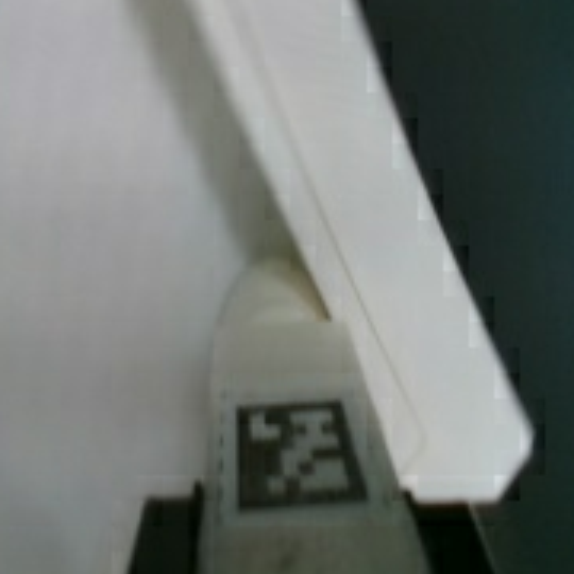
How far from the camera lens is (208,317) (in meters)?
0.140

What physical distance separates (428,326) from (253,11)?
57 millimetres

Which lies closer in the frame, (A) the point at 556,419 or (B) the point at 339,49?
(B) the point at 339,49

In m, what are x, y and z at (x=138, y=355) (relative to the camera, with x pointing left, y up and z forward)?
(0.042, -0.011, 0.140)

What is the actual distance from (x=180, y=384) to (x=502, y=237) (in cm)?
9.6

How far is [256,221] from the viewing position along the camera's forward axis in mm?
137

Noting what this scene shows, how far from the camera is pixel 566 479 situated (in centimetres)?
16.3

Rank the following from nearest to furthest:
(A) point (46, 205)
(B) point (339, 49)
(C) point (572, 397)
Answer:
(B) point (339, 49)
(A) point (46, 205)
(C) point (572, 397)

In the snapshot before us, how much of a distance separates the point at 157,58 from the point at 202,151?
0.057ft

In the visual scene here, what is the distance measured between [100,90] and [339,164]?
0.208 ft

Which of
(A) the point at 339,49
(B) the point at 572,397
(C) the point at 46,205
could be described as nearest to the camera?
(A) the point at 339,49

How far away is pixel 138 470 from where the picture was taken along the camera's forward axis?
14.5 centimetres

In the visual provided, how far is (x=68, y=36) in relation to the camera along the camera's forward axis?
0.125 metres

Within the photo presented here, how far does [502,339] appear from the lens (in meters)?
0.154

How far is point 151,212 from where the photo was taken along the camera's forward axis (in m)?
0.134

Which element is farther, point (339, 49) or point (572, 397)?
point (572, 397)

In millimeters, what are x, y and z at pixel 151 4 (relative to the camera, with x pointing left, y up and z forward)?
(34, 40, 126)

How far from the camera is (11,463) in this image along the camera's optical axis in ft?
0.464

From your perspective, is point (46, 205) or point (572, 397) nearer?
point (46, 205)

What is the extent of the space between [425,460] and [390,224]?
0.115 ft

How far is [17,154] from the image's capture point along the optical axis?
129mm

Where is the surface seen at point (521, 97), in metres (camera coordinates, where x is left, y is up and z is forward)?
(-0.065, 0.030, 0.143)
